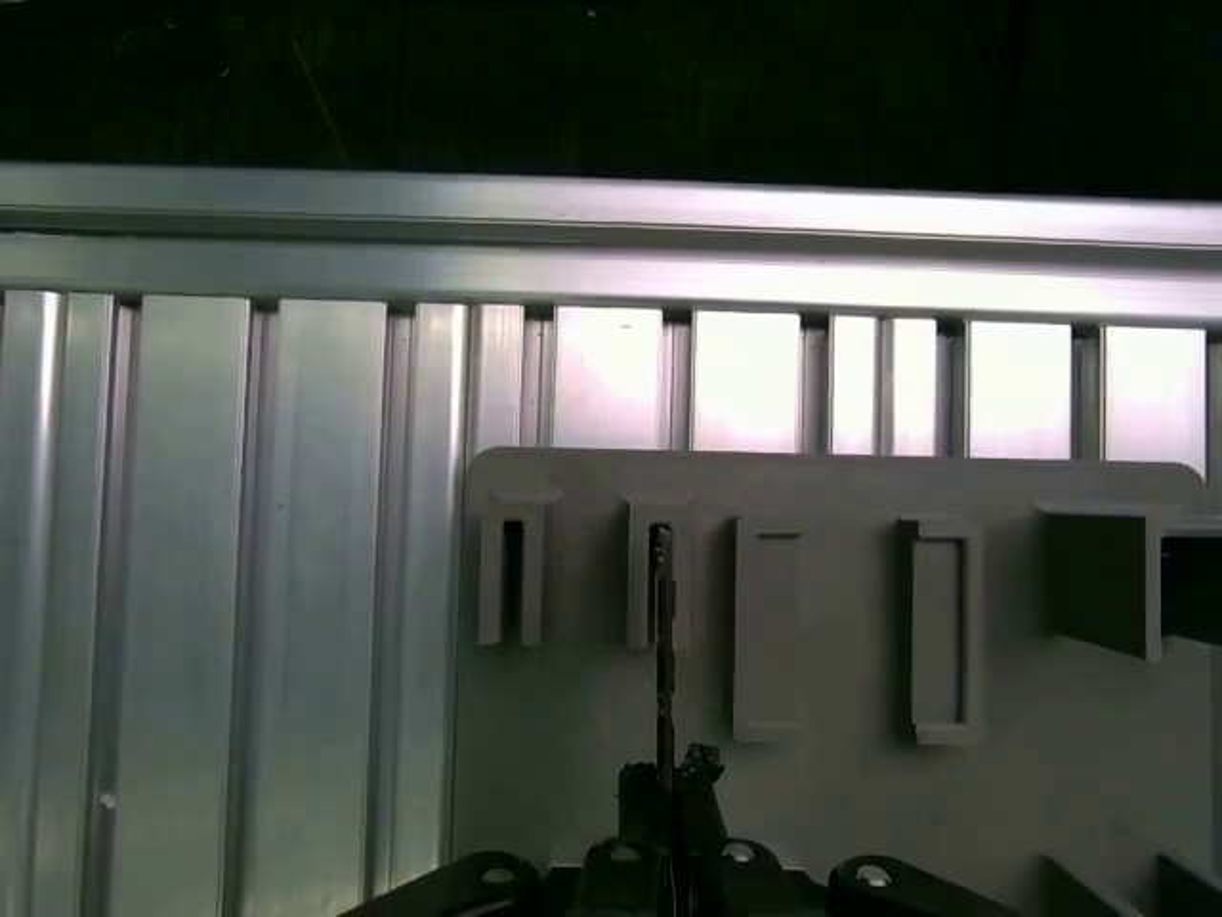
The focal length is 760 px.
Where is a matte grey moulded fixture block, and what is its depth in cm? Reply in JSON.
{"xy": [888, 688], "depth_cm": 20.6}
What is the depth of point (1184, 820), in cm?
20.6
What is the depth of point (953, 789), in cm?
20.6
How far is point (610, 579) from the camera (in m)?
0.206
